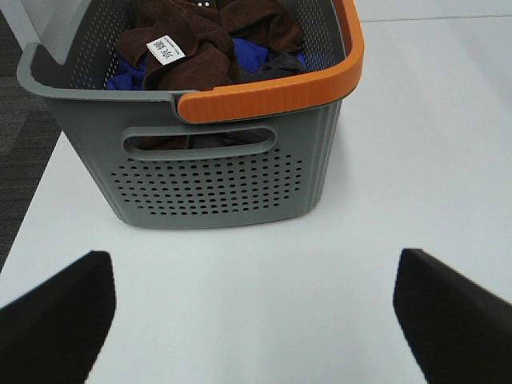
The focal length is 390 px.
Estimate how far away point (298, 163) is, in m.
0.35
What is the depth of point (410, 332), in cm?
11.3
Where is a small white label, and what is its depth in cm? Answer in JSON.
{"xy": [164, 48], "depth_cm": 41.4}
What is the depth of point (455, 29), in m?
0.67
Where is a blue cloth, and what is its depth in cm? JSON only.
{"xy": [129, 78], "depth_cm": 46.8}
